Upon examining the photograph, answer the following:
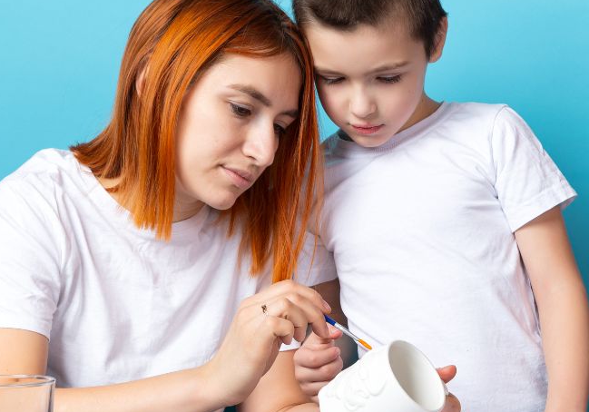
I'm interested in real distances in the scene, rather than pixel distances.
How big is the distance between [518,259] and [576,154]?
0.48 meters

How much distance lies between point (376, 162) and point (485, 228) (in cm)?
20

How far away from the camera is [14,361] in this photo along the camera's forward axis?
3.54 feet

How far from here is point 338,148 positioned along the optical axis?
1.47 metres

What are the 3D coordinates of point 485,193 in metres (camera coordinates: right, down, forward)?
(0.30, -0.02, 1.38)

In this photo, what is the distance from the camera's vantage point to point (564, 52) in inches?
69.3

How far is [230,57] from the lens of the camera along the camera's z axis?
1208mm

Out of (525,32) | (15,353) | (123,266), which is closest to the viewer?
(15,353)

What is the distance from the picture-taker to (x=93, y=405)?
40.6 inches

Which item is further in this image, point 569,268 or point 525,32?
point 525,32

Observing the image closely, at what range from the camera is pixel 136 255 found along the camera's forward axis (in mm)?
1296

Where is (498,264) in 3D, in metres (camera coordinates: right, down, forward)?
(0.31, 0.09, 1.35)

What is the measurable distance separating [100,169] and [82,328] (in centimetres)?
24

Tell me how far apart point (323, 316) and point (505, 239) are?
0.47 meters

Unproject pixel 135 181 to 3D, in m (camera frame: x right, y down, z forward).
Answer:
(-0.23, -0.04, 1.27)

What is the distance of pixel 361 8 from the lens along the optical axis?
1247mm

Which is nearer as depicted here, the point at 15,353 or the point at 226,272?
the point at 15,353

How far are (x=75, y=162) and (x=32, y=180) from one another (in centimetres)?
9

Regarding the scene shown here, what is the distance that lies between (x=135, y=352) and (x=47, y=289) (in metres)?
0.19

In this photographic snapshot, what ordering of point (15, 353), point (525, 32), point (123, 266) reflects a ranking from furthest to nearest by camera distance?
1. point (525, 32)
2. point (123, 266)
3. point (15, 353)

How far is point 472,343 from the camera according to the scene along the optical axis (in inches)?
52.5

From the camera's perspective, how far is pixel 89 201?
1282 mm

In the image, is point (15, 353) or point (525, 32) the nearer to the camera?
point (15, 353)
